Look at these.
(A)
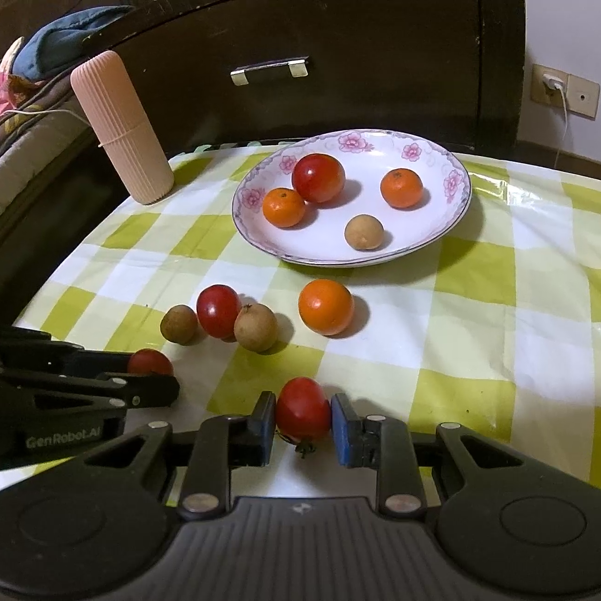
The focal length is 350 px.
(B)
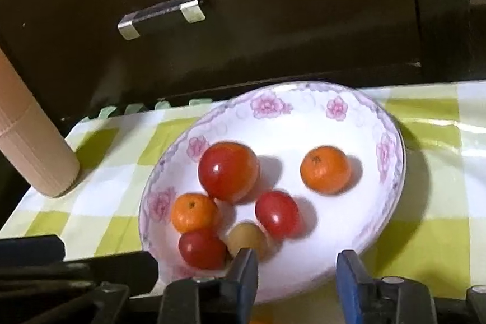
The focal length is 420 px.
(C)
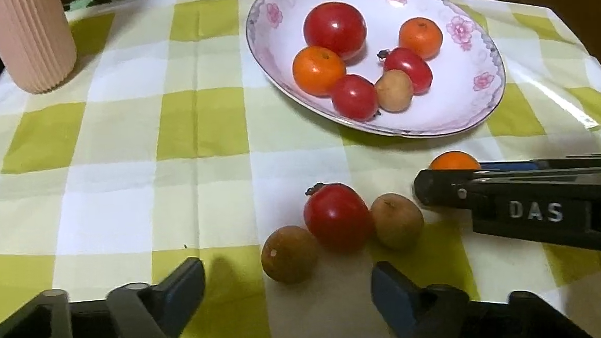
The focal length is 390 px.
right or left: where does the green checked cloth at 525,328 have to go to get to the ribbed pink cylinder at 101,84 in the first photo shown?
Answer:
left
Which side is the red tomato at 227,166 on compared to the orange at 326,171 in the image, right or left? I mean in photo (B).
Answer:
left
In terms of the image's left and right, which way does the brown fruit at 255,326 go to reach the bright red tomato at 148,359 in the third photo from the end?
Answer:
left
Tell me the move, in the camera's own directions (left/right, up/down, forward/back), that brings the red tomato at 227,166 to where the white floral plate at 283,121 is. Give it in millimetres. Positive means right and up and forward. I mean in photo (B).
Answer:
36, 35, 55
